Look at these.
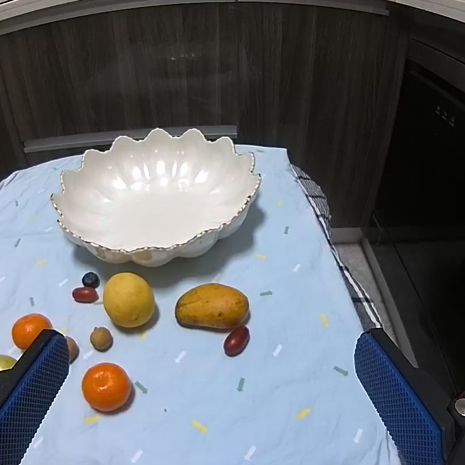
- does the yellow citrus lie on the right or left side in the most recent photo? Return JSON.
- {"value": "left"}
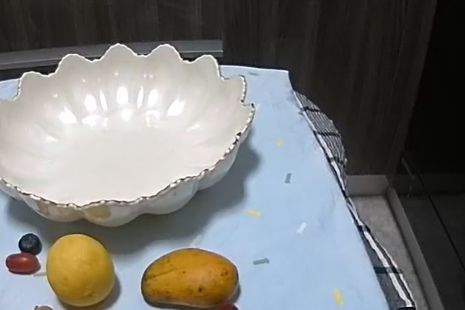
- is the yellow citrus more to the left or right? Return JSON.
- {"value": "left"}
